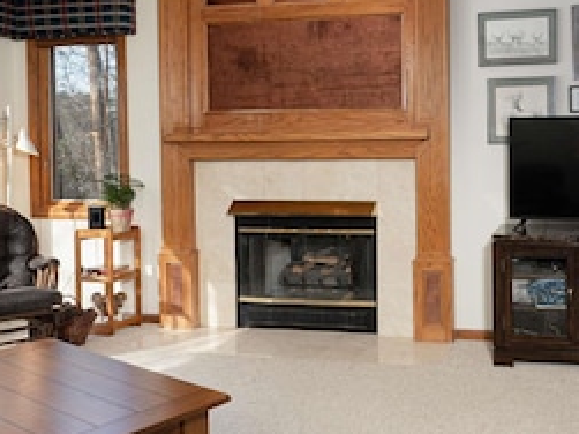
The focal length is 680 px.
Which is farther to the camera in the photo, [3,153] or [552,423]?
[3,153]

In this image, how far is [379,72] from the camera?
14.8ft

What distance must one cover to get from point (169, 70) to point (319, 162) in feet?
4.17

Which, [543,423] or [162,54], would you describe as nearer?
[543,423]

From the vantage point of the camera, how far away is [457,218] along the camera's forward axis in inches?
174

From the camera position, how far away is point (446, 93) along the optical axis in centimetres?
427

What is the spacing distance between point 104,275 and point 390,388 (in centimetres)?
238

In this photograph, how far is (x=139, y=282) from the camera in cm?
544

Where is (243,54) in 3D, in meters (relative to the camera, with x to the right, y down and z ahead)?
(-0.29, -1.15, 4.89)

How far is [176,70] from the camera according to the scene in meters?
5.05

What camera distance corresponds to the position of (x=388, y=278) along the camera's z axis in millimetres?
4637

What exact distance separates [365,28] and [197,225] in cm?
186

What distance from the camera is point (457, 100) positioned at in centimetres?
433

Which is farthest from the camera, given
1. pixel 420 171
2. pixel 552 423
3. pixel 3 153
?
pixel 3 153

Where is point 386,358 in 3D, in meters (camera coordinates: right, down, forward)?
(0.61, 0.86, 4.18)

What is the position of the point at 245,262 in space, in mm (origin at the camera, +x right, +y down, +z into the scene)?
(-269, 309, 5091)

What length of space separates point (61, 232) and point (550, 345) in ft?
12.2

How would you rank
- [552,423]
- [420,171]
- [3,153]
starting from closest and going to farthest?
1. [552,423]
2. [420,171]
3. [3,153]

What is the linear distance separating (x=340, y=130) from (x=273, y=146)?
0.50 metres

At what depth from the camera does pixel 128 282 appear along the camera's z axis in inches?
214

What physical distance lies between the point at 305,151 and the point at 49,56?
7.28 feet

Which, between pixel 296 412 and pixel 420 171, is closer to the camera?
pixel 296 412

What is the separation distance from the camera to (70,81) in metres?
5.59
